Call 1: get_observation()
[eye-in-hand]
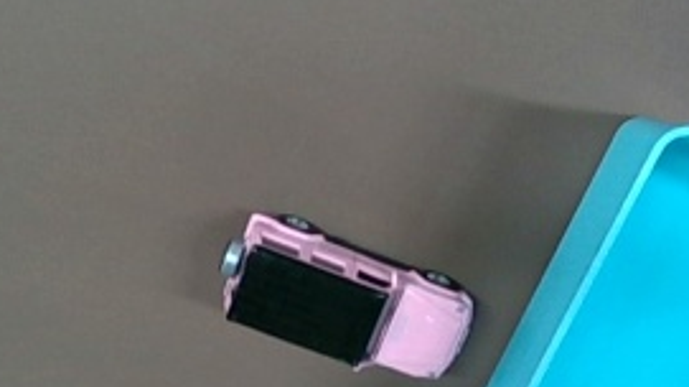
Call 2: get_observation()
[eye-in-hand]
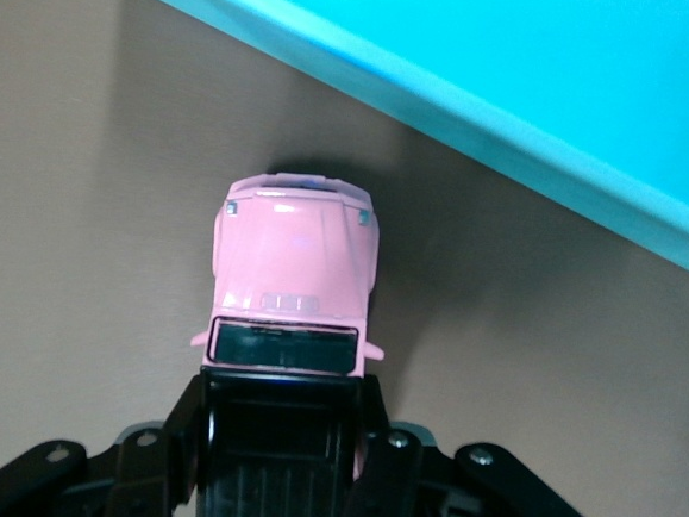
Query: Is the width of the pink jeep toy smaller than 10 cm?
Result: yep
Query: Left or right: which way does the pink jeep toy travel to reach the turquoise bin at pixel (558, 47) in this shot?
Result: right
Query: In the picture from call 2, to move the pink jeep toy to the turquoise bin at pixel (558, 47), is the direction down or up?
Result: up
